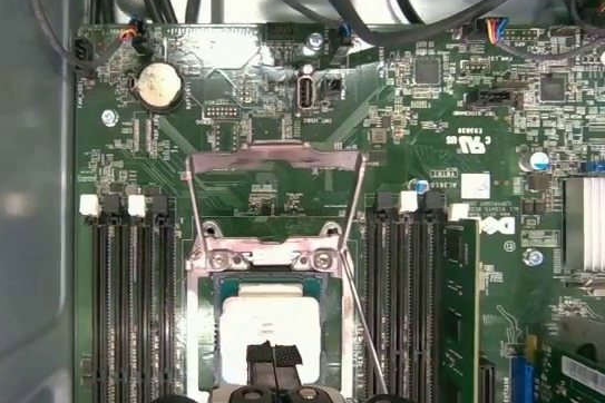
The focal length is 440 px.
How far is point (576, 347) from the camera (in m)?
0.169
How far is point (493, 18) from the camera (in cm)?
18.7
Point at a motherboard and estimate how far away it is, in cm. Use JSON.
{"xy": [416, 135], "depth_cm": 20.4}
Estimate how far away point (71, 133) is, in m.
0.204
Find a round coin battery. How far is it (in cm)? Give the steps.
Location: (160, 88)
Edge pixels: (141, 68), (177, 104)
Span in the image = √((177 − 141)² + (104 − 68)²) = 51 px
Actual span ≈ 2.3 cm
Distance from the camera = focal length × actual span ÷ span in the image = 440 × 2.3 ÷ 51 = 19.8 cm
